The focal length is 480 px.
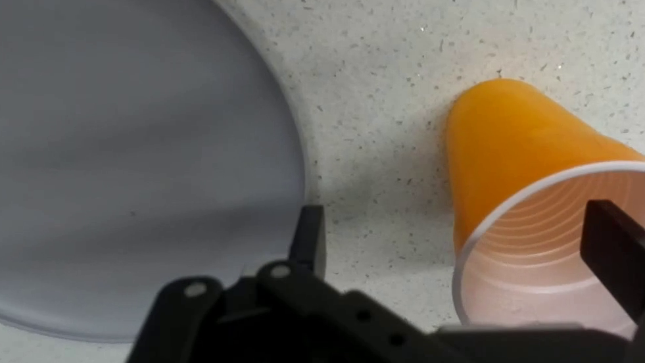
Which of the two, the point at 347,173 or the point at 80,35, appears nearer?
the point at 80,35

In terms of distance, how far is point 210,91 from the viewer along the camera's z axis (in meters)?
0.25

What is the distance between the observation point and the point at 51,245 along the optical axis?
0.32 meters

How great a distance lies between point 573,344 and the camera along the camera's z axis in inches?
3.56

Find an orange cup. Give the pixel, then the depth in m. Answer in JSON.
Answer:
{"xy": [505, 134], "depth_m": 0.180}

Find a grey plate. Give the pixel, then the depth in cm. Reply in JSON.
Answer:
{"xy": [103, 100], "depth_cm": 26.2}

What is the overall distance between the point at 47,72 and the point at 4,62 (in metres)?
0.02

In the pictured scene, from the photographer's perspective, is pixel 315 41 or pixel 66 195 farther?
pixel 66 195

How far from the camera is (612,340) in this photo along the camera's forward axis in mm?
91

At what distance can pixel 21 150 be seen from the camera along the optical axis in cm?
28.1

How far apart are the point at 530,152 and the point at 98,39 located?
208mm

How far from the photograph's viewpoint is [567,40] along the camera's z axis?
0.23 meters

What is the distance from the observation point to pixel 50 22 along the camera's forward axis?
242mm

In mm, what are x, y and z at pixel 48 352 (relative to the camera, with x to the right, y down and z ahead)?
(-205, 128, 384)

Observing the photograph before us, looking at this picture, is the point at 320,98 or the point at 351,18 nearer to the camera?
the point at 351,18

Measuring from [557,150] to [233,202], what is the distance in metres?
0.19

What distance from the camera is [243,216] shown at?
29.2cm

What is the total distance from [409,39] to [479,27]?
0.114 ft

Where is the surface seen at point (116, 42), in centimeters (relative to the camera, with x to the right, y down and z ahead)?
(-10.0, -6.8, 24.5)
